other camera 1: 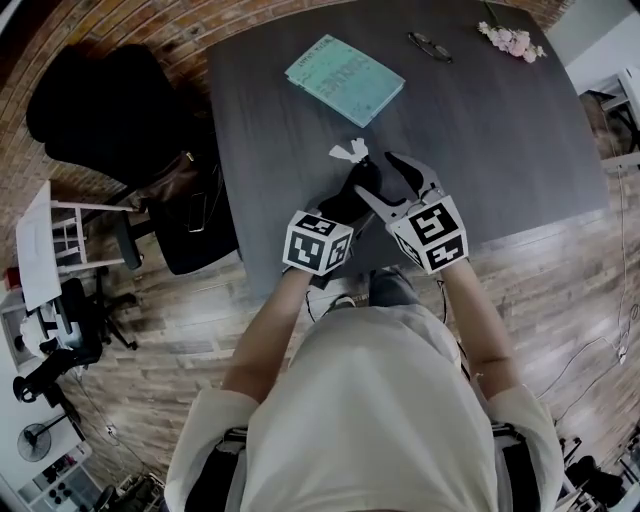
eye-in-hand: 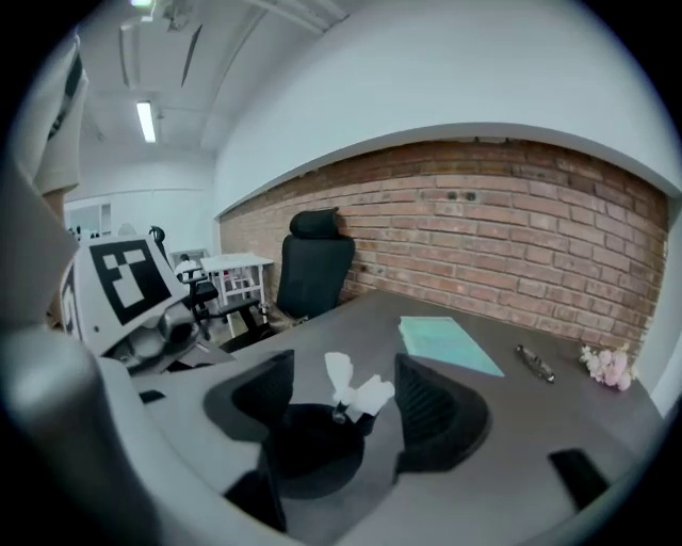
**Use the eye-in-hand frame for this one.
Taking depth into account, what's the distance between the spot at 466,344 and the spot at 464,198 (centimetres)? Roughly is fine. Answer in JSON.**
{"value_cm": 51}

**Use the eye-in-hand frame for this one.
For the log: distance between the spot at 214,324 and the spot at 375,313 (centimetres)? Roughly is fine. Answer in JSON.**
{"value_cm": 186}

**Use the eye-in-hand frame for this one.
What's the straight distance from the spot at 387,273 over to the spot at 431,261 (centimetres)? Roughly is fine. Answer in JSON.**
{"value_cm": 21}

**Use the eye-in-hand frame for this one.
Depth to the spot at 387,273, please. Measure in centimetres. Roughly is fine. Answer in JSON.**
{"value_cm": 75}

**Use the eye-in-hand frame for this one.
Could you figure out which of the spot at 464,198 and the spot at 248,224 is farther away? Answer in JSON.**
{"value": "spot at 248,224"}

